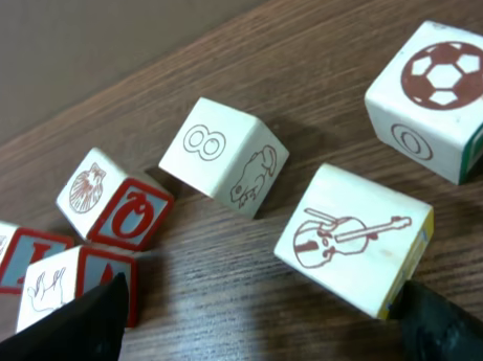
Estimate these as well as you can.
[request] Looking at a see-through print of this image from the printed side, is the outline-printed cube at (11, 246) to the left or right of the whitish wooden cube at (446, 92)?
[reply] left
[request] Would it be incorrect to say the outline-printed cube at (11, 246) sits farther from the lens than the whitish wooden cube at (446, 92)?
[reply] no
[request] If the whitish wooden cube at (446, 92) and the outline-printed cube at (11, 246) were lined up directly in front of the lens without changing how far each is from it, which would be at least partly hidden, the outline-printed cube at (11, 246) or the whitish wooden cube at (446, 92)?
[reply] the outline-printed cube
[request] To widen the gap between the outline-printed cube at (11, 246) and the whitish wooden cube at (446, 92) by nudging only the whitish wooden cube at (446, 92), which side of the whitish wooden cube at (446, 92) do you touch, right or left, in the camera's view?
[reply] left
